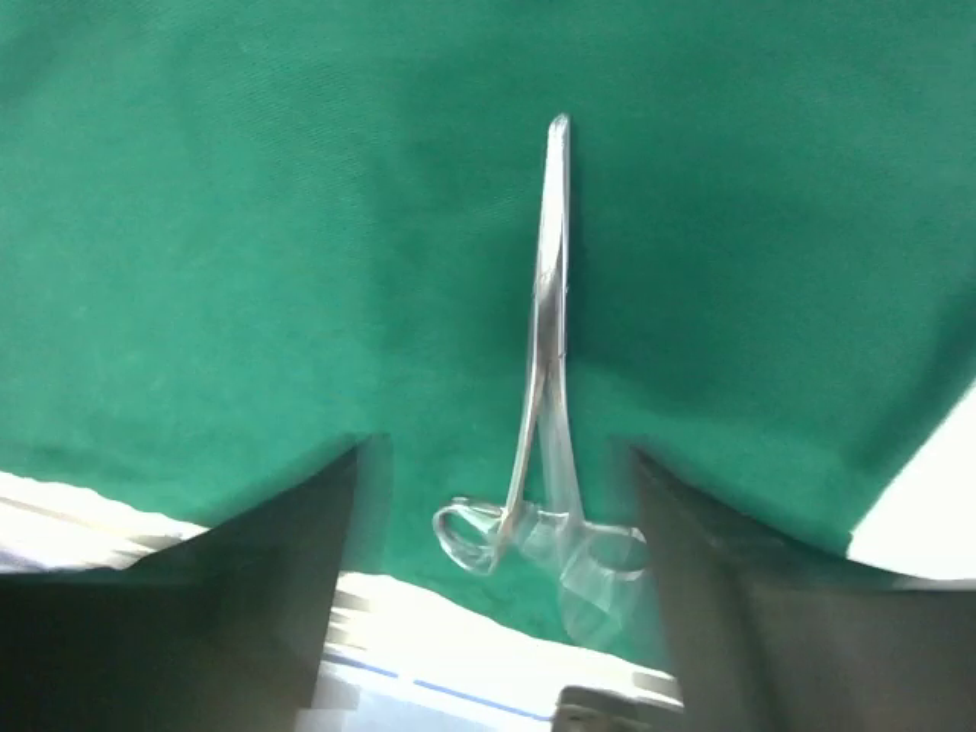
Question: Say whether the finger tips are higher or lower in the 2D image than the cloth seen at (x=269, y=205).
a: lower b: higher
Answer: a

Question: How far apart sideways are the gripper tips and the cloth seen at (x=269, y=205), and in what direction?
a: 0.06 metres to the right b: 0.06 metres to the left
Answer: b

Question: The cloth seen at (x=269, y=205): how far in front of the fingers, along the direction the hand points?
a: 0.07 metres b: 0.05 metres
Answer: b

